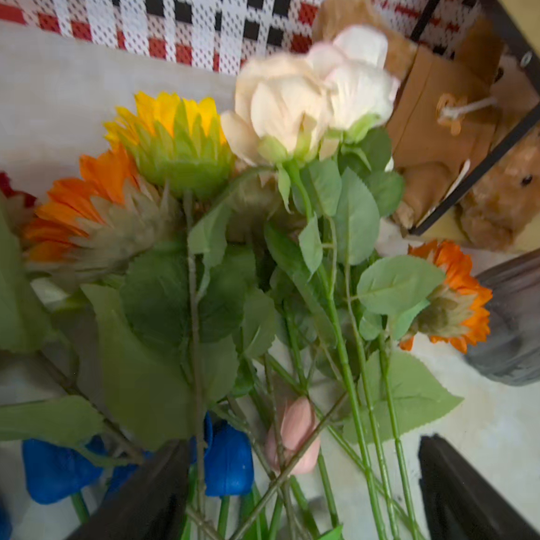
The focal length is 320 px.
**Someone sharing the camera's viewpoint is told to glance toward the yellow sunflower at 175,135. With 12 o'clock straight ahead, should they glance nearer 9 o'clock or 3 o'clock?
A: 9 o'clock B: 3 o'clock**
A

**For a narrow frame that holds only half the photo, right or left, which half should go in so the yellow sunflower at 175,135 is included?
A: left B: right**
A

